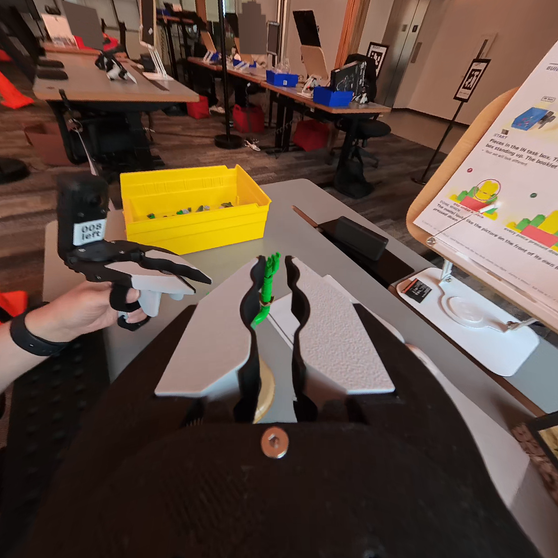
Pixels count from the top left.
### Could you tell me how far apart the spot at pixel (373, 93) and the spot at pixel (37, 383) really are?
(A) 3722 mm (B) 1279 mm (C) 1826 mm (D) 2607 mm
(A) 3722 mm

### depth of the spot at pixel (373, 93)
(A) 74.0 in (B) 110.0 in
(B) 110.0 in

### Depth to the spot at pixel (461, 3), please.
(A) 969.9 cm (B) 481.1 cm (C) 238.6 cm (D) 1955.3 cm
(B) 481.1 cm

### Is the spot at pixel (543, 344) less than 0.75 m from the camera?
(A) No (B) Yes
(B) Yes

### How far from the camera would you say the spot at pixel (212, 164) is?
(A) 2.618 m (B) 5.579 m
(A) 2.618 m

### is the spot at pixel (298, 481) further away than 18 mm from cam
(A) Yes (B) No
(A) Yes

